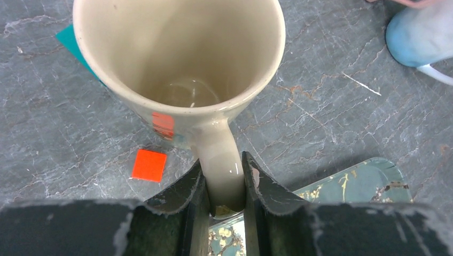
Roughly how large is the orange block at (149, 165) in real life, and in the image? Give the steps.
Physical size ≈ 2.5 cm
Endpoints: (134, 162), (163, 169)
Apparent size = √((163 − 134)² + (169 − 162)²) = 30 px
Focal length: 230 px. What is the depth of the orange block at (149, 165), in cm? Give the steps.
Depth = focal length × physical size ÷ apparent size = 230 × 2.5 ÷ 30 = 19.2 cm
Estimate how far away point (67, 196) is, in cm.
20.3
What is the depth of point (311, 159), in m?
0.27
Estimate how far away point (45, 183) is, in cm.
19.9
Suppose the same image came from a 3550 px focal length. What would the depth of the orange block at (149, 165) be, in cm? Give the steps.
Depth = focal length × physical size ÷ apparent size = 3550 × 2.5 ÷ 30 = 295.8 cm
